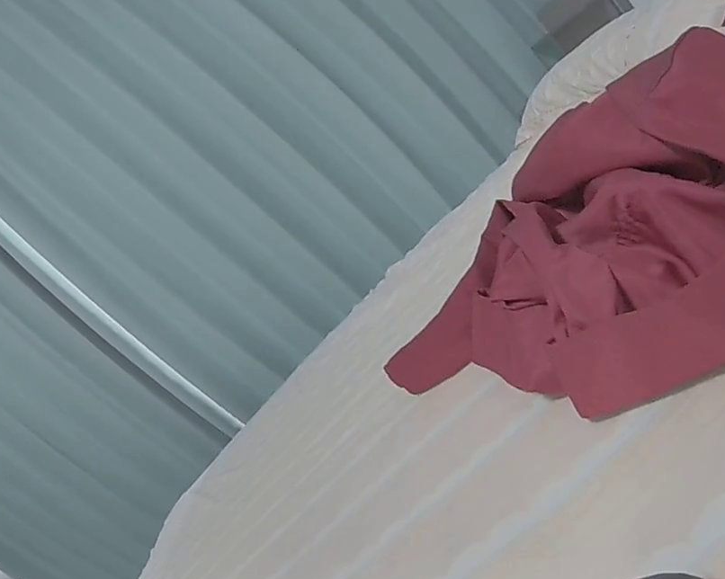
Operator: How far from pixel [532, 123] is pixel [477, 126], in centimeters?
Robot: Around 39.6 cm, point to point.
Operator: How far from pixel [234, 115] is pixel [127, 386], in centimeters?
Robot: Around 99.4 cm, point to point.
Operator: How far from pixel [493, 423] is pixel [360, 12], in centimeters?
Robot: Around 147.7 cm, point to point.
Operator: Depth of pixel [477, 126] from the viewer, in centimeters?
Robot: About 147.2 cm from the camera.
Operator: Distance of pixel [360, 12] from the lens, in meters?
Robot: Somewhere near 1.425 m.
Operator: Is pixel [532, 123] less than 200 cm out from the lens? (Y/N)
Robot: Y
